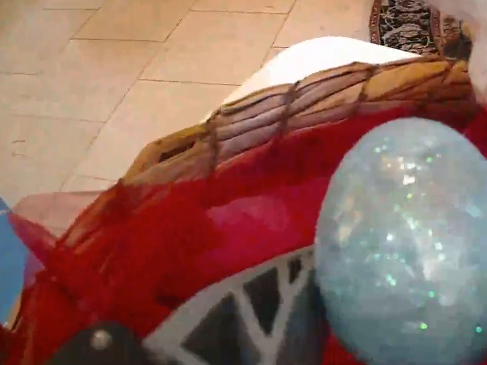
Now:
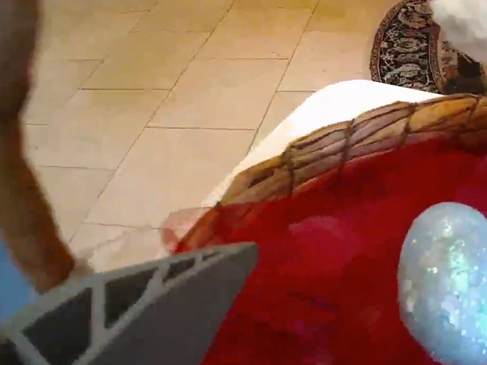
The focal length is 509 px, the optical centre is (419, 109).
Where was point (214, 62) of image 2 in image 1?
[209, 14]
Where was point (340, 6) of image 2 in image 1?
out of view
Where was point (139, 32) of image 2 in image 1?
out of view
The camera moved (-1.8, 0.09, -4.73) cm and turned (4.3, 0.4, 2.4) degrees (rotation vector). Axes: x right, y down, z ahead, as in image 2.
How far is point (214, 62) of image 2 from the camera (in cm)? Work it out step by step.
In image 1: (209, 14)
Lens distortion: small
Without the rotation = (209, 14) rotated by (-4.3, -0.4, -2.4) degrees = (204, 62)
Shift in x = 204 − 214 = -10 px
Pixels from centre = 204 − 419 = -215 px
Depth = (focal length × move right − pixels from centre × move ahead) ÷ shift = (509 × (-1.8) − (-215) × (-4.73)) ÷ (-10) = (-916.2 − 1016.95) ÷ (-10) = -1933.15 ÷ (-10) = 193.3 cm
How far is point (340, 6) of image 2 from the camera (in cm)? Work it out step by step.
In image 1: out of view, so can't triangulate
Depth ≈ 224.8 cm
